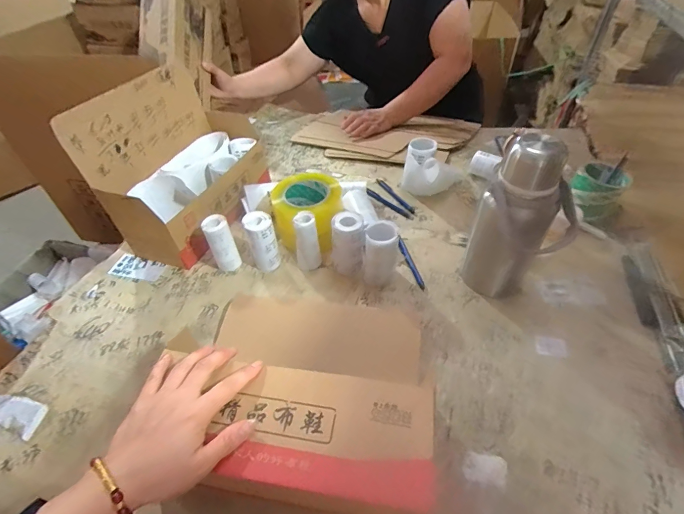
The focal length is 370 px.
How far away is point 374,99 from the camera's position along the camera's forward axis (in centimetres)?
130.7

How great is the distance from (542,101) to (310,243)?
6.961 feet

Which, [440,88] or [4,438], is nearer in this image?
[4,438]

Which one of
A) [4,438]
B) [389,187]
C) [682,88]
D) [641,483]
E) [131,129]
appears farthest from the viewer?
[682,88]

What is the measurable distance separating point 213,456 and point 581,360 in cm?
48.7

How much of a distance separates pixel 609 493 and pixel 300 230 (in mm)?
516

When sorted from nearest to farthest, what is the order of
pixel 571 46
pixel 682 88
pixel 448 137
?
1. pixel 448 137
2. pixel 682 88
3. pixel 571 46

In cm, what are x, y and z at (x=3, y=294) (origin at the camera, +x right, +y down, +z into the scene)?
(-94.9, 10.5, 102.6)

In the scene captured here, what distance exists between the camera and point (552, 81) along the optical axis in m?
2.11

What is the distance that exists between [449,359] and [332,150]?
0.63 metres

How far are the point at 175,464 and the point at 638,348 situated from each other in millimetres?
602

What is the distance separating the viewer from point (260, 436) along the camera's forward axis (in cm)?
34.6

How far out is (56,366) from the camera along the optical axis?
1.787 ft

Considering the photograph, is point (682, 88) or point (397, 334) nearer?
point (397, 334)

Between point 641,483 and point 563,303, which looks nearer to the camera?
point 641,483

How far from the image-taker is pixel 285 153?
3.207ft

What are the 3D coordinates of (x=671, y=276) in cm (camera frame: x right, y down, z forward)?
(51.7, 3.1, 57.6)

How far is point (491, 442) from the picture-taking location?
450 millimetres

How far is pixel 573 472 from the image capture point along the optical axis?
16.54 inches

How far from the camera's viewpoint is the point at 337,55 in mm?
1166

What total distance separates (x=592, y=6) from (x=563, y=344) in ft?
6.88

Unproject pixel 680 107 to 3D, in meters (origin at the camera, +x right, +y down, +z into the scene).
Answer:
(0.956, -0.422, 1.034)

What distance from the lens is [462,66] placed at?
1010mm
